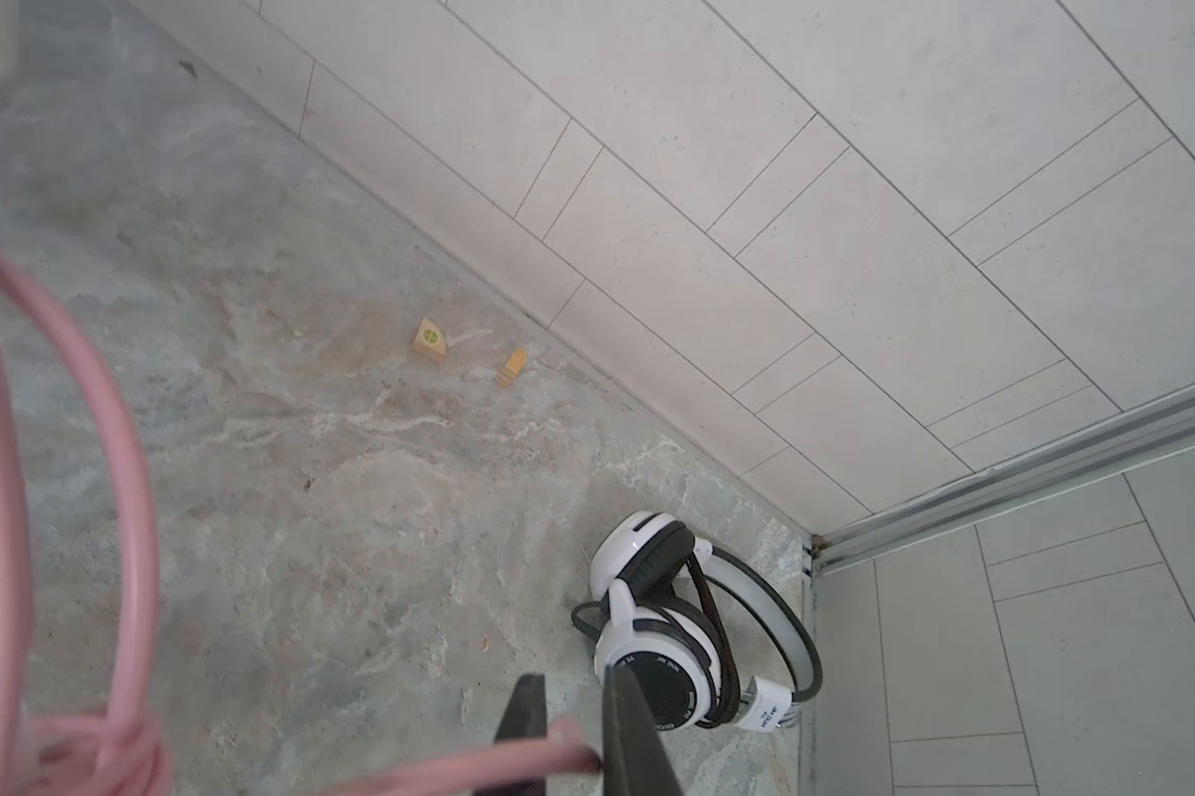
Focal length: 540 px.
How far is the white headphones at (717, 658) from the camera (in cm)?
41.4
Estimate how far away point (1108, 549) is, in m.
0.48
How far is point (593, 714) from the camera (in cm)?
44.7
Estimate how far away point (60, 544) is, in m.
0.32
